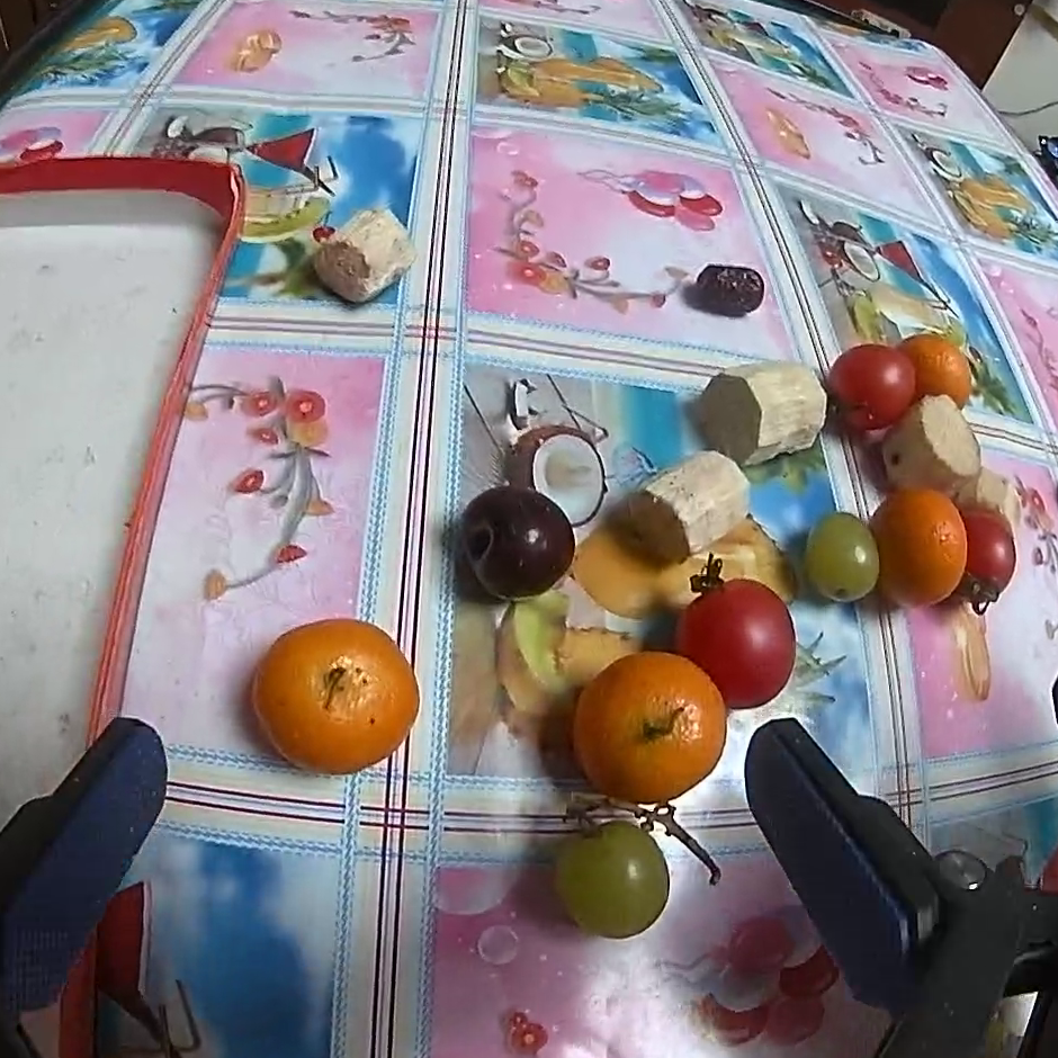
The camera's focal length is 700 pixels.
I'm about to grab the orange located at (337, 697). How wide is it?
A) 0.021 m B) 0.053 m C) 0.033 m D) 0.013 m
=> C)
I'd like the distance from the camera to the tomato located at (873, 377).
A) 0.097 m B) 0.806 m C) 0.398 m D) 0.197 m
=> D)
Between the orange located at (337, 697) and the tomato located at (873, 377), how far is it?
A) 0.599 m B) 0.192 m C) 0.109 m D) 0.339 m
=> B)
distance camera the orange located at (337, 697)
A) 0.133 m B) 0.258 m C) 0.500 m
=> A)
